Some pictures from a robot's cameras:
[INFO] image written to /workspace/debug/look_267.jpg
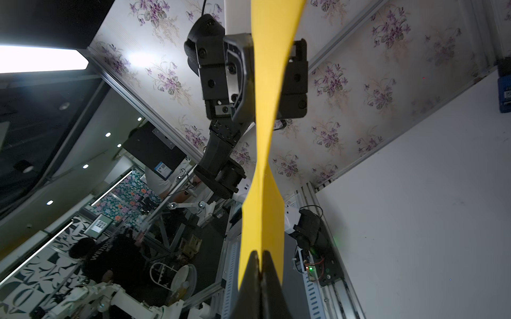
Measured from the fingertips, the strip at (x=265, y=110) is 0.072 m away.
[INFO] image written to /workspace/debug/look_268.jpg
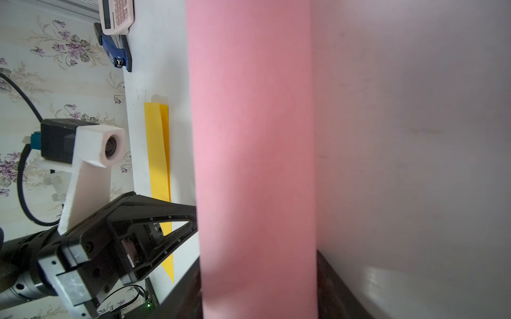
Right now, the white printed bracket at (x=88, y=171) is 0.157 m from the gripper tips.
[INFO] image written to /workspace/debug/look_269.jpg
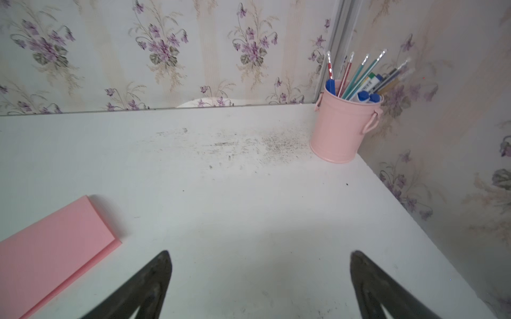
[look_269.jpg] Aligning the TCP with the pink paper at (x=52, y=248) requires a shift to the left.
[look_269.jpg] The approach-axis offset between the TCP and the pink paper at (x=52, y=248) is 0.081 m.
